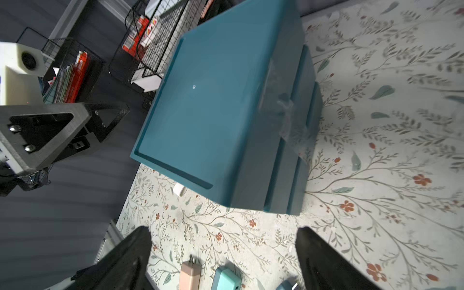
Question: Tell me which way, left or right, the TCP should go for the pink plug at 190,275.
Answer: left

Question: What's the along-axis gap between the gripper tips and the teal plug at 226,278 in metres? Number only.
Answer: 0.097

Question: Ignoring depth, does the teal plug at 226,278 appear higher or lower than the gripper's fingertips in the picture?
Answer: lower

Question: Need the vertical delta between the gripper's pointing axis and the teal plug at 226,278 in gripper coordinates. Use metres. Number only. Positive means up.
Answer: -0.248

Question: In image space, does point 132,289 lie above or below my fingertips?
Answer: below

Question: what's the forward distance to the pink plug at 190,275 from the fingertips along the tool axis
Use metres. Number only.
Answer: 0.124

